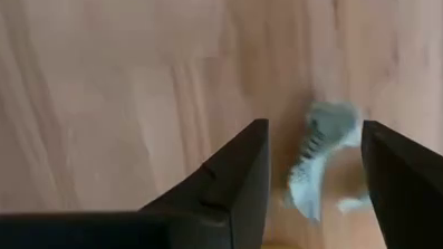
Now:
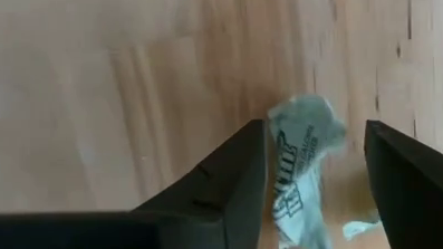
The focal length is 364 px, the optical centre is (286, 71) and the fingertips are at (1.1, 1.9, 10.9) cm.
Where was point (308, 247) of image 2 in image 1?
[312, 213]
